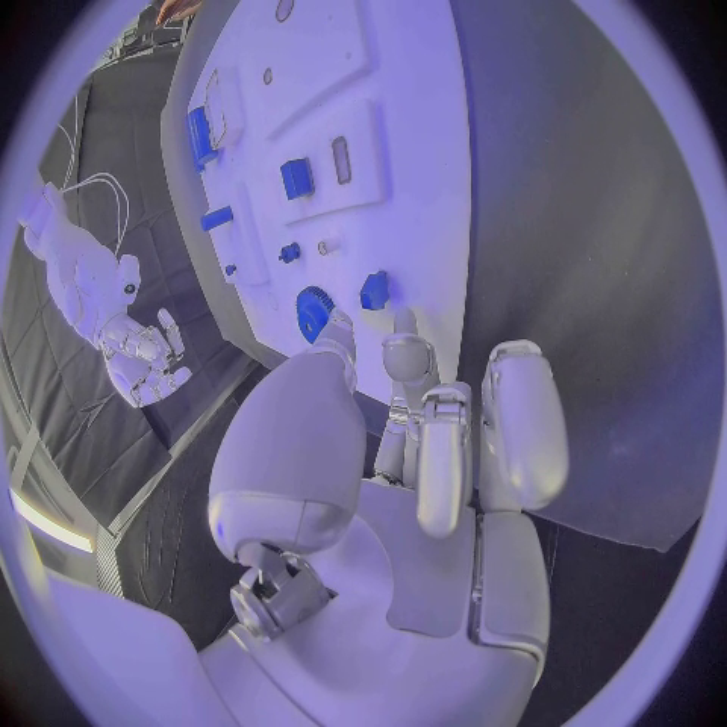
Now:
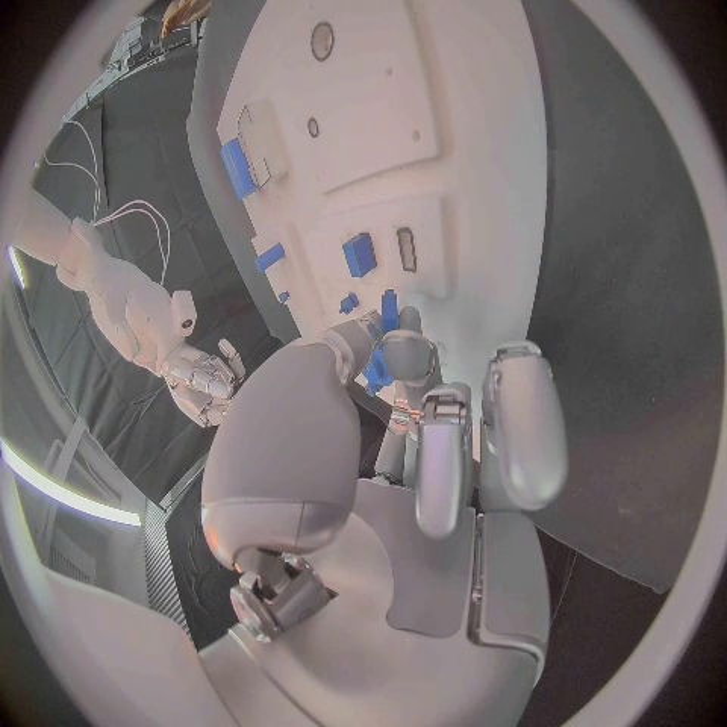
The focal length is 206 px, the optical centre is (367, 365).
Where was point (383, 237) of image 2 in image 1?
[320, 155]
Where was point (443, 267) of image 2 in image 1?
[374, 165]
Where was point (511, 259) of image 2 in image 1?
[439, 140]
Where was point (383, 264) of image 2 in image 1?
[320, 185]
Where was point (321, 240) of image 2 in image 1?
[267, 188]
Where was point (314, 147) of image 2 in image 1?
[266, 93]
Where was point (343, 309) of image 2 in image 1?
[283, 256]
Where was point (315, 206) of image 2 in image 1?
[263, 155]
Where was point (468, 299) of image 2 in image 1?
[403, 197]
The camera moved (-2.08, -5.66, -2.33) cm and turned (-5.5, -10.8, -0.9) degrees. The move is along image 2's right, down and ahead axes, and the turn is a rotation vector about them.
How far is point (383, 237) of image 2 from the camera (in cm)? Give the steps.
In image 1: (320, 155)
Lens distortion: too large to triangulate
Depth by eye ≈ 12.8 cm
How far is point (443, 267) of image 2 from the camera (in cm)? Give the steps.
In image 1: (374, 165)
Lens distortion: too large to triangulate
Depth by eye ≈ 11.1 cm
